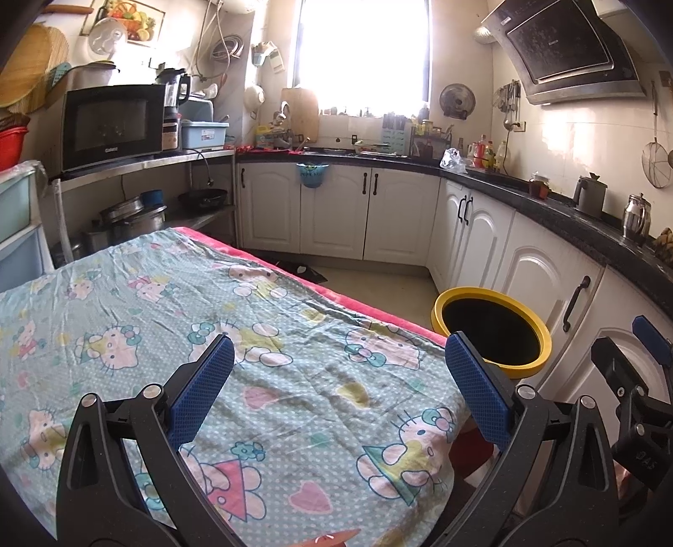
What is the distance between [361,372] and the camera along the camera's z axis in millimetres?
273

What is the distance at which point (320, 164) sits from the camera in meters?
1.409

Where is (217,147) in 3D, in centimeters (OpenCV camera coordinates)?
(-70.7, -71.5, 131.1)

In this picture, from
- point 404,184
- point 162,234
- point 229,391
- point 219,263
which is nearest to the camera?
point 229,391

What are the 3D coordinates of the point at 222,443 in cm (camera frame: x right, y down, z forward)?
(-9.8, 15.2, 17.1)

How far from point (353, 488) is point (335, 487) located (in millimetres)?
14

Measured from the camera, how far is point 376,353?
0.301 metres

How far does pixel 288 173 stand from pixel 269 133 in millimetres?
554

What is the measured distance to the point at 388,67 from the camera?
1.605 meters

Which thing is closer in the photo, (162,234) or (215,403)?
(215,403)

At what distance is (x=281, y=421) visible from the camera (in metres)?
0.205

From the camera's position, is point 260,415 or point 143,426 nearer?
point 143,426

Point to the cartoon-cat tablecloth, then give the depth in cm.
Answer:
[210, 319], 32.5 cm

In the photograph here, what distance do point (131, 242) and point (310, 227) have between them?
115.4cm

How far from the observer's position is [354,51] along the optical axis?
157.5cm

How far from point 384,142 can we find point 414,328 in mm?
1791

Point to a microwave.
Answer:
(112,124)

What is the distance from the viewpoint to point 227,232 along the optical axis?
5.245ft

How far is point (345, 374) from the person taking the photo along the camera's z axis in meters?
0.266
